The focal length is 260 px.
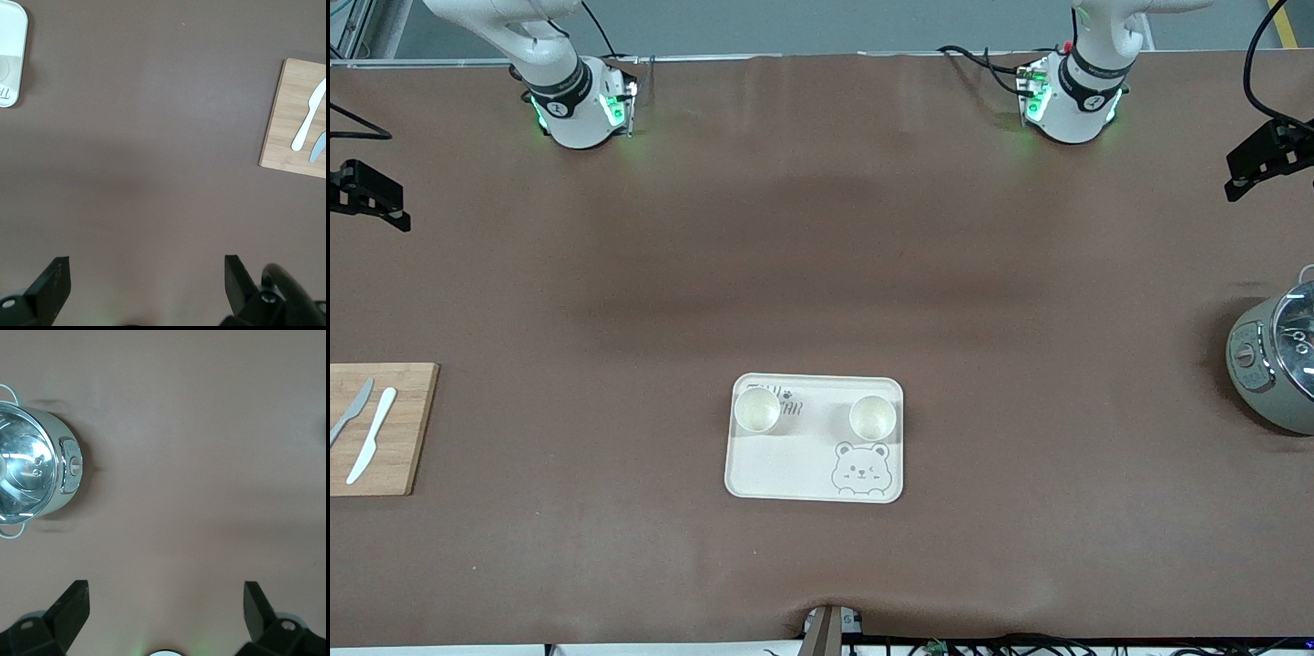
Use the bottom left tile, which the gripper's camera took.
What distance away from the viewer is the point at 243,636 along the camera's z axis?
2.234ft

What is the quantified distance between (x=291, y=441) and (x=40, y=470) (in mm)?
574

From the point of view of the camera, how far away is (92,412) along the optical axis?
63.9cm

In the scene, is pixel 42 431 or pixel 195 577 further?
pixel 195 577

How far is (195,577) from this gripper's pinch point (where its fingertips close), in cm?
53.7

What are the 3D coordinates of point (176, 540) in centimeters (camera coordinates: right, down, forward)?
(3.4, 11.9, 66.2)

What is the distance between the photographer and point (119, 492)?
2.166ft

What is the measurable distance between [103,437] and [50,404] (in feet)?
0.484

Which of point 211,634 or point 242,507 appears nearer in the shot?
point 242,507

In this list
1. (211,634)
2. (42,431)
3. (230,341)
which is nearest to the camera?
(42,431)

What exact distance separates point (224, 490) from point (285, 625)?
544 mm

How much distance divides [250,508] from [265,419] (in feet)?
0.696

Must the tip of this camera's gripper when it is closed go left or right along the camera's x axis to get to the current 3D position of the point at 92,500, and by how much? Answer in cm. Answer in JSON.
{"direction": "left", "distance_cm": 17.6}

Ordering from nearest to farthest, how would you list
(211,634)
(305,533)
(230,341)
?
1. (230,341)
2. (305,533)
3. (211,634)

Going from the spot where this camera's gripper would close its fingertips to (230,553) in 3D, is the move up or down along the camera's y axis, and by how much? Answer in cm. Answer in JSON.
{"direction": "down", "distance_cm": 9.0}

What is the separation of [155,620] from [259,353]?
2.325 ft

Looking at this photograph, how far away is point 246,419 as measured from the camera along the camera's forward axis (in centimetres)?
60.3

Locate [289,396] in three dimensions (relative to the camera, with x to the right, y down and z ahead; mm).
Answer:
(292, -222, 585)

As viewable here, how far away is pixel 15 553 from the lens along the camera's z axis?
71.4 centimetres

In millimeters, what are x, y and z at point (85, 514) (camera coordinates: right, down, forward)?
(-193, 54, 678)

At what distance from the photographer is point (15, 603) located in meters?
0.736

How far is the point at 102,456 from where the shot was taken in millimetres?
652

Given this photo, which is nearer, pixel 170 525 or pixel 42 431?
pixel 42 431

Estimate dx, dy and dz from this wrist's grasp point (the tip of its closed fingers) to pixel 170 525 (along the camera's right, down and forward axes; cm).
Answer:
(1.8, 1.8, 49.5)

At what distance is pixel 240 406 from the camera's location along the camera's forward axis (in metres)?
0.601

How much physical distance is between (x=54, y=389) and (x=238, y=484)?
0.492 meters

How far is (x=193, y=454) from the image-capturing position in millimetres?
627
